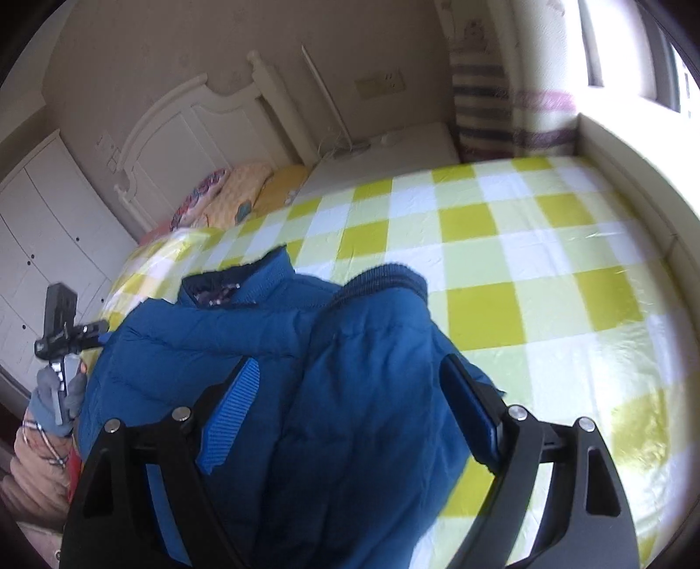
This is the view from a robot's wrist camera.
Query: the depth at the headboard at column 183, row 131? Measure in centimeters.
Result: 97 centimeters
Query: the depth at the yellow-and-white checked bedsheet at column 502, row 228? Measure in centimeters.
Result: 24 centimeters
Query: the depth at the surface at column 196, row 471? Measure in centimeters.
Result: 5 centimeters
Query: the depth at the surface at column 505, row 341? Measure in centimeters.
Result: 17 centimeters
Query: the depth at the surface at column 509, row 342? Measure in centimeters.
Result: 17 centimeters
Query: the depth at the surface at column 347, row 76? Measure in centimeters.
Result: 78 centimeters
